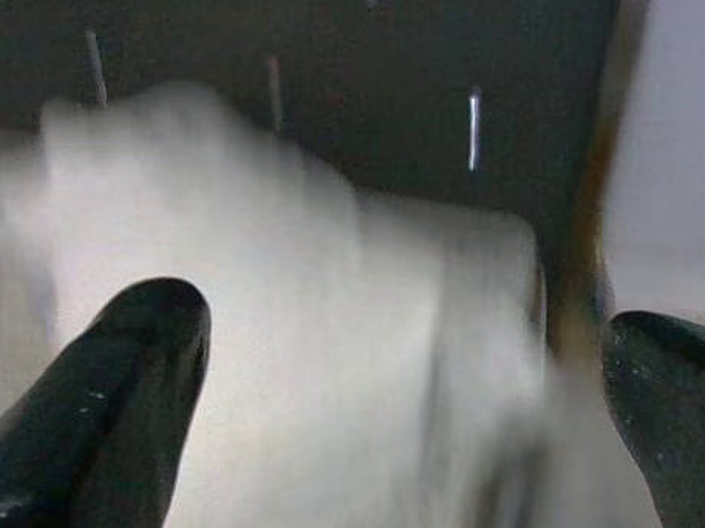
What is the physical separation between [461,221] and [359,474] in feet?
1.592

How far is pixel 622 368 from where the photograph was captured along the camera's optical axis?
0.095m

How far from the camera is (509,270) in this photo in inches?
32.01

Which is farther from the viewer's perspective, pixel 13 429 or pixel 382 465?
pixel 382 465

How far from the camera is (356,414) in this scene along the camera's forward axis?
17.65 inches

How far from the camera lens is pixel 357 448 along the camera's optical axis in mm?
439

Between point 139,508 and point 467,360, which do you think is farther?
point 467,360

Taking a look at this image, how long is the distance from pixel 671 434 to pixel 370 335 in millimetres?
409

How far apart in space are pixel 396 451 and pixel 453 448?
51 millimetres

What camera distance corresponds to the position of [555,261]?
850 mm

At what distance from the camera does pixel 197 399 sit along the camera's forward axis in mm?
99

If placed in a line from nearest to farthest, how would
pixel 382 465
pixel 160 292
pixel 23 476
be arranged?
pixel 23 476 < pixel 160 292 < pixel 382 465

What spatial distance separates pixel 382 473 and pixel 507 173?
488mm

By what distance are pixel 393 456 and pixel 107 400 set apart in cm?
40.2

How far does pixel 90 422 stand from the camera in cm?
6.4

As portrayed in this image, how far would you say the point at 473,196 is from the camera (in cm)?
83.6

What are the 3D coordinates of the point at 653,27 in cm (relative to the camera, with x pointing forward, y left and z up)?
(98.2, -47.5, 37.4)

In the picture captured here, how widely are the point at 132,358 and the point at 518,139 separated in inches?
30.28

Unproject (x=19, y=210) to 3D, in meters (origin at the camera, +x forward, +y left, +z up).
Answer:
(0.741, 0.387, 0.061)

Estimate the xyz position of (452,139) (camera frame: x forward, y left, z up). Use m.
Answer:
(0.810, -0.129, 0.159)

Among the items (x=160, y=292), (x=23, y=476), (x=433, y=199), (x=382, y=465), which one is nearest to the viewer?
(x=23, y=476)

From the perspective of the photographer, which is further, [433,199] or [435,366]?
[433,199]

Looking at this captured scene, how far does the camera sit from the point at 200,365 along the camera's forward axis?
9.9 cm
